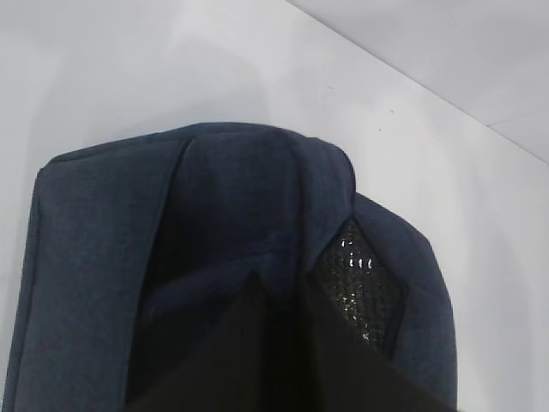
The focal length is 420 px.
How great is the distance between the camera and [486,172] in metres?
0.57

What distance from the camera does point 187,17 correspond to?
34.7 cm

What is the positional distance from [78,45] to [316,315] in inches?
11.01

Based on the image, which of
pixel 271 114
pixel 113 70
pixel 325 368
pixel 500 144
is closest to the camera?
pixel 325 368

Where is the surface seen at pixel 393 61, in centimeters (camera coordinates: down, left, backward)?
(-14.8, -13.4, -47.8)

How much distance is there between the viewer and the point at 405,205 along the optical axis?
463 millimetres

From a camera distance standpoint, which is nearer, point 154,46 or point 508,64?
point 154,46

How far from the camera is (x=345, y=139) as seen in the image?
0.43 m

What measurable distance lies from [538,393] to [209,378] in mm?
640

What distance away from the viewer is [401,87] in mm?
494

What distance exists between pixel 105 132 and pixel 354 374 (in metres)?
0.27

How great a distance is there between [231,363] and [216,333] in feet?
0.04

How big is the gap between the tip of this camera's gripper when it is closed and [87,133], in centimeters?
22.4

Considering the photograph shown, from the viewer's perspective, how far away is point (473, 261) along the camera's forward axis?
0.52 m

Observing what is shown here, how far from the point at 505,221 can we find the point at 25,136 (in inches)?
22.16

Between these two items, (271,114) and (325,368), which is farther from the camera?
(271,114)

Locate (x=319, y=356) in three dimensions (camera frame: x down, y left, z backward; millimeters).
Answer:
(30, -8, -78)

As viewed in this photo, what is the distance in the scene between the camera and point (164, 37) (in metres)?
0.33

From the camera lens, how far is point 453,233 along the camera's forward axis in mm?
503

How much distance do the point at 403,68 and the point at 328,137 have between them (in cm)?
14.9

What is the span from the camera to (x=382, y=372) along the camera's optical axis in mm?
72

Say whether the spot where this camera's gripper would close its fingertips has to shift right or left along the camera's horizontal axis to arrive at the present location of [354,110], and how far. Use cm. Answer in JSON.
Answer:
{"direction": "right", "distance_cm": 8.1}

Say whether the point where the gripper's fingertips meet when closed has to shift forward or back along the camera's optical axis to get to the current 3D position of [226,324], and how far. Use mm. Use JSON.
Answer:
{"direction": "back", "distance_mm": 31}

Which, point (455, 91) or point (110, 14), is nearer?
point (110, 14)

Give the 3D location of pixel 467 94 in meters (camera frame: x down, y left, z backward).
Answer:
(-0.120, -0.236, -0.522)

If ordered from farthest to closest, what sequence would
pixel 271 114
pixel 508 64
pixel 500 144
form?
pixel 500 144, pixel 508 64, pixel 271 114

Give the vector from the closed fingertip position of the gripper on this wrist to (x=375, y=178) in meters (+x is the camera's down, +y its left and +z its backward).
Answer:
(-0.047, -0.103, -0.323)
